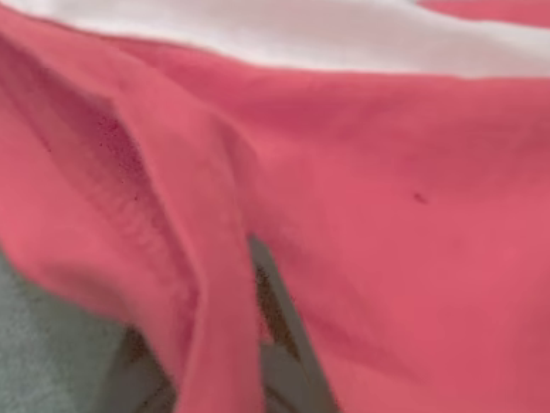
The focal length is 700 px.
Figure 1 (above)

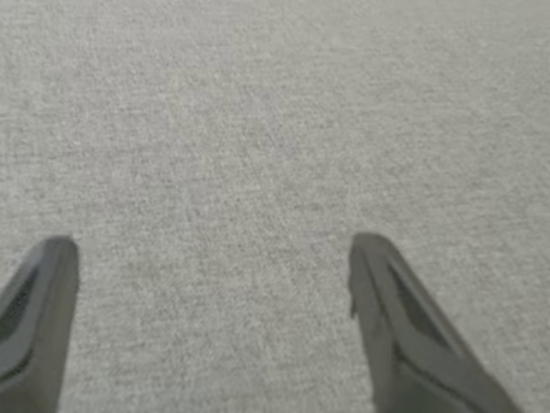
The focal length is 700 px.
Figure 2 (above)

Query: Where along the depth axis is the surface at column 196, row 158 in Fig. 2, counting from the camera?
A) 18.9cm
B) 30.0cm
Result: A
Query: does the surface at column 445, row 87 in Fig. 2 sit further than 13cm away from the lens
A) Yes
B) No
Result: A
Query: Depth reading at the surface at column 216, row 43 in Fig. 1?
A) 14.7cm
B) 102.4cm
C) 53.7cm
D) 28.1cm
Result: A
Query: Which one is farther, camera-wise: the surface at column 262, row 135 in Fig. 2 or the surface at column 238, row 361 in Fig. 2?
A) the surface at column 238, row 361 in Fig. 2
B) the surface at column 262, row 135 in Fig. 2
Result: B
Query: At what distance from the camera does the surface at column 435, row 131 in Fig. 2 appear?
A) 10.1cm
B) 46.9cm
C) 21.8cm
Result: C
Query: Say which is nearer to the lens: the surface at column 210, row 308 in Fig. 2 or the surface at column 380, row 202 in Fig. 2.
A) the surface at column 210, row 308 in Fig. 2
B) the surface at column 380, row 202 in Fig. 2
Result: A
